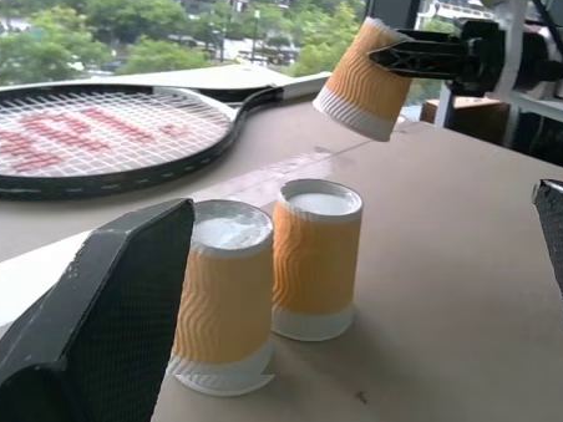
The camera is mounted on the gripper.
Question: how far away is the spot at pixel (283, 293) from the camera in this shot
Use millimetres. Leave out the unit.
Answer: 303

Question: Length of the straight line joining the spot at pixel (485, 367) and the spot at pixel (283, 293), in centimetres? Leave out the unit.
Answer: 13.6

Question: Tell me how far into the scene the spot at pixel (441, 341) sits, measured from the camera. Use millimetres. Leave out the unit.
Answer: 322

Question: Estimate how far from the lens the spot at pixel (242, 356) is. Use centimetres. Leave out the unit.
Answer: 26.1

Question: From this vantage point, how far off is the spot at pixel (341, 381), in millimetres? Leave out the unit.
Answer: 282

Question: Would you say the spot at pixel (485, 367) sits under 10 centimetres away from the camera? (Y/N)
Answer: N

